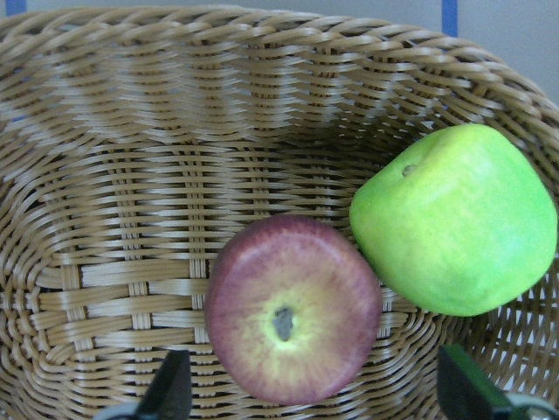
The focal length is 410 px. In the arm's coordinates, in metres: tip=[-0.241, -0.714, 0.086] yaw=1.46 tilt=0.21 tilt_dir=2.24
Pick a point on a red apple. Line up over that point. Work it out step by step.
Red apple: at (293, 308)
Spot straight below the gripper: (311, 356)
Error right in the picture ≈ -0.007 m
Error up in the picture ≈ 0.020 m
Picture right, in the arm's axes = (cos(yaw), sin(yaw)) = (cos(1.46), sin(1.46)) = (0.111, 0.994)
Picture up, in the arm's axes = (-sin(yaw), cos(yaw)) = (-0.994, 0.111)
Move = error right * picture right + error up * picture up = -0.007 * (0.111, 0.994) + 0.020 * (-0.994, 0.111) = (-0.021, -0.005) m
Target = tip + move = (-0.241, -0.714) + (-0.021, -0.005) = (-0.262, -0.719) m
Distance to move = sqrt((-0.021)^2 + (-0.005)^2) = 0.022 m
Lined up before the move (within 0.02 m)? 0.022 >= 0.02, so no
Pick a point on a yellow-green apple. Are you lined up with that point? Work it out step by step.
Yellow-green apple: at (454, 220)
Spot straight below the gripper: (311, 356)
Error right in the picture ≈ 0.059 m
Error up in the picture ≈ 0.053 m
Picture right, in the arm's axes = (cos(yaw), sin(yaw)) = (cos(1.46), sin(1.46)) = (0.111, 0.994)
Picture up, in the arm's axes = (-sin(yaw), cos(yaw)) = (-0.994, 0.111)
Move = error right * picture right + error up * picture up = 0.059 * (0.111, 0.994) + 0.053 * (-0.994, 0.111) = (-0.046, 0.065) m
Target = tip + move = (-0.241, -0.714) + (-0.046, 0.065) = (-0.287, -0.649) m
Distance to move = sqrt((-0.046)^2 + 0.065^2) = 0.080 m
Lined up (within 0.02 m)? 0.080 >= 0.02, so no
